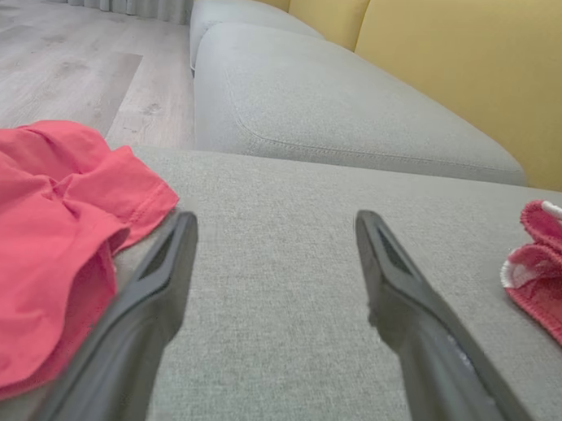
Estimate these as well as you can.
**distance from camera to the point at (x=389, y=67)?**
131.1cm

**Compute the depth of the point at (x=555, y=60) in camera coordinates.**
72.9cm

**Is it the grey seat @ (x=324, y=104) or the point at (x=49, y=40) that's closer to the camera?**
The grey seat @ (x=324, y=104)

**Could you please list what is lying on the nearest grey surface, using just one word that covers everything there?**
Cloths

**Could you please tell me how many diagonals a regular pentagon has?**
A regular pentagon has five diagonals.

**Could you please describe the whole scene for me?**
The view looks between two dark gripper fingers across a grey upholstered surface, with more grey cushioning and a yellow backrest beyond. A pinkish-red piece of fabric is on the left, and a red piece with white edging is partly in view on the right. Pale wood-look flooring can be seen at the upper left.

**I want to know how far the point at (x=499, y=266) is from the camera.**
29.8cm

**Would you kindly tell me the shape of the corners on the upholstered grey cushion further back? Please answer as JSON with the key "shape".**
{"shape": "rounded"}

